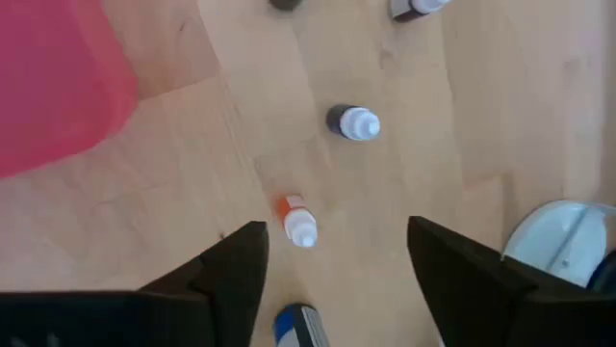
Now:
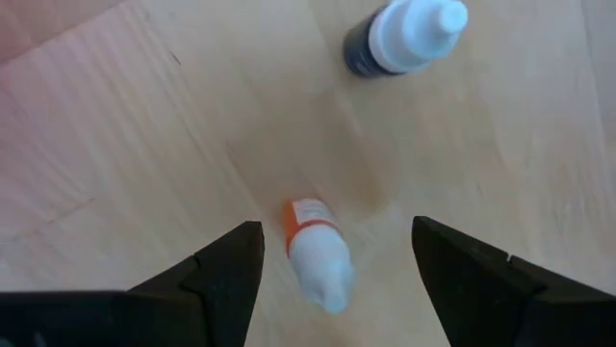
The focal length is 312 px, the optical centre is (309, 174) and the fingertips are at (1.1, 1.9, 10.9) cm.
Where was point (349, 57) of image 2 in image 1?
[329, 123]
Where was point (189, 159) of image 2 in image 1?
[232, 165]
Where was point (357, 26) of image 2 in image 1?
[335, 108]
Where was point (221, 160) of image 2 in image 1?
[250, 167]
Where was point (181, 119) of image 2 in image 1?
[232, 142]
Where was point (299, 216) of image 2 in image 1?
[290, 203]
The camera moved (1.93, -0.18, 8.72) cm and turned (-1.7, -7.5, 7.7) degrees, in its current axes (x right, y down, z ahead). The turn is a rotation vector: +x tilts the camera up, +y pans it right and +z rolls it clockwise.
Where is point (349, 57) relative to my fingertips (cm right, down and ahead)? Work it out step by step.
Same point in image 1: (329, 123)
Lens distortion: small
Without the rotation = (329, 123) rotated by (1.7, 7.5, -7.7) degrees = (363, 108)
Parallax in y = 108 - 57 = 51 px
Pixels from centre = 108 - 174 = -66 px
Depth = (focal length · move down - pixels from centre · move ahead) / parallax = (312 · (-0.18) - (-66) · 8.72) / 51 = (-56.16 - (-575.52)) / 51 = 519.36 / 51 = 10.2 cm
Right of the camera = (x - centre x) · depth / focal length = (349 - 309) · 10.2 / 312 = 1.3 cm
Down from the camera = (y - centre y) · depth / focal length = (57 - 174) · 10.2 / 312 = -3.8 cm
From the fingertips = (right, down, depth) - fingertips = (1.3, -3.8, 10.2) - (1.1, 1.9, 10.9) = (0.2, -5.7, -0.7) cm
Would closing now pinch that exact spot? no
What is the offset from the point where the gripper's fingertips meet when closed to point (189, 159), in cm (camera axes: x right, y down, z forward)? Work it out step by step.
Same point in image 1: (232, 165)
Lens distortion: small
Without the rotation = (232, 165) rotated by (1.7, 7.5, -7.7) degrees = (273, 164)
Parallax in x = 273 - 189 = 84 px
Pixels from centre = 273 - 309 = -36 px
Depth = (focal length · move right - pixels from centre · move ahead) / parallax = (312 · 1.93 - (-36) · 8.72) / 84 = (602.16 - (-313.92)) / 84 = 916.08 / 84 = 10.9 cm
Right of the camera = (x - centre x) · depth / focal length = (189 - 309) · 10.9 / 312 = -4.2 cm
Down from the camera = (y - centre y) · depth / focal length = (159 - 174) · 10.9 / 312 = -0.5 cm
From the fingertips = (right, down, depth) - fingertips = (-4.2, -0.5, 10.9) - (1.1, 1.9, 10.9) = (-5.3, -2.4, 0.0) cm
Would closing now pinch that exact spot? no
